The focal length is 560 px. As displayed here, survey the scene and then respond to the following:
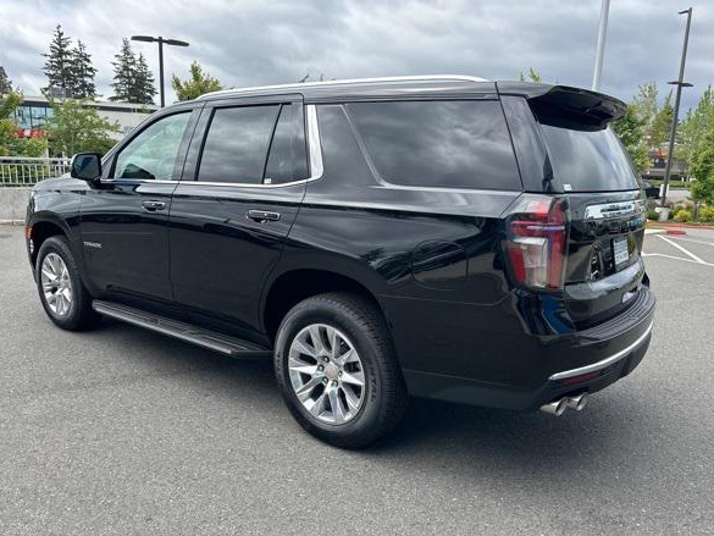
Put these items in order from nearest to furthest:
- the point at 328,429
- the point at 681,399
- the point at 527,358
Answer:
the point at 527,358 < the point at 328,429 < the point at 681,399

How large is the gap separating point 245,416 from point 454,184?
193 cm

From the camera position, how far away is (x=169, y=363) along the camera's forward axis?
4.33 meters

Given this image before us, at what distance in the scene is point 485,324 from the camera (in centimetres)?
253

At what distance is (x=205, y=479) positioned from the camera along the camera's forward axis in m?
2.78

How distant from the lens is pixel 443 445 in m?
3.21

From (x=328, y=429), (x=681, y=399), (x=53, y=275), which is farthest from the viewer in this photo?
(x=53, y=275)

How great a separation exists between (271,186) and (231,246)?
17.7 inches

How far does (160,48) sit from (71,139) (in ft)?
25.9

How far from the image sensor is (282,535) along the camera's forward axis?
2382 mm

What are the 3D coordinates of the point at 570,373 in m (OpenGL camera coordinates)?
(0.96, -0.47, -2.53)

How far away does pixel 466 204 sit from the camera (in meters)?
2.57

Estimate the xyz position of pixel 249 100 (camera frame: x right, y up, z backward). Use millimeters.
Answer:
(-690, 1074, -3622)

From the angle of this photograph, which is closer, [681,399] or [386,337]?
[386,337]

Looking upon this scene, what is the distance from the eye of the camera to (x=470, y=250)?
2534 mm

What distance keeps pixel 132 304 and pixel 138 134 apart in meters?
1.30

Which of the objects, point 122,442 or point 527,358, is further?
point 122,442

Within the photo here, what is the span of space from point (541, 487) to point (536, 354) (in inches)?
32.1

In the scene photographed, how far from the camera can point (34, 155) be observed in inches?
742

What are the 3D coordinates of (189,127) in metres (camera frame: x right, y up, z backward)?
(-1.16, 0.97, -3.91)

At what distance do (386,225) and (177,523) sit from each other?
164cm

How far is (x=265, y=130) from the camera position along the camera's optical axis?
11.4 feet

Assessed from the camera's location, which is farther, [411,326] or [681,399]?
[681,399]
